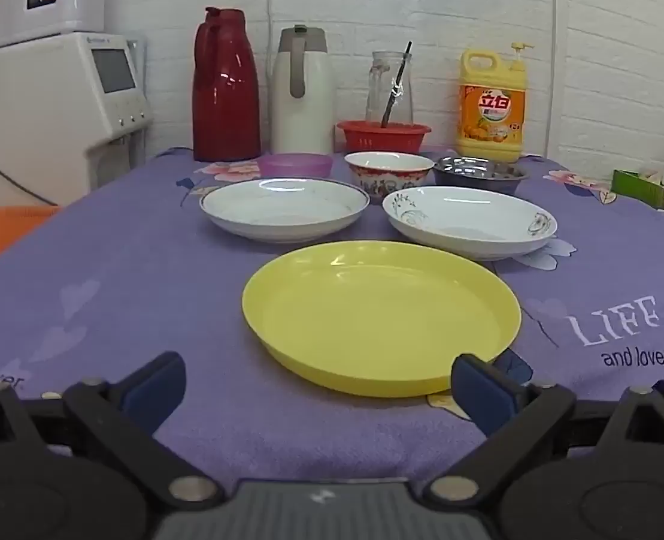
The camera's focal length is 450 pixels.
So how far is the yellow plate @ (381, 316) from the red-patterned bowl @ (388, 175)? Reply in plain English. Just about 24.7 centimeters.
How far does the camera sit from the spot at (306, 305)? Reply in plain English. Looks like 30.5 centimeters.
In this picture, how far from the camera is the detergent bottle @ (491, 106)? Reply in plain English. The detergent bottle @ (491, 106) sits about 82.2 centimeters away.
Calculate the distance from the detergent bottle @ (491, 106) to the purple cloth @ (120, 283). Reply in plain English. Roughly 77.7 centimeters.
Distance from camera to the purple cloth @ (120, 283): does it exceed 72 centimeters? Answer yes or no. No.
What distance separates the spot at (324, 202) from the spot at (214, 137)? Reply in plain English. roughly 40.0 centimeters
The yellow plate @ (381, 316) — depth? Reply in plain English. Estimated at 29.5 centimeters.
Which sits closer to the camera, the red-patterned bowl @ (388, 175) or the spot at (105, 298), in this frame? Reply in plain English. The nearer one is the spot at (105, 298).
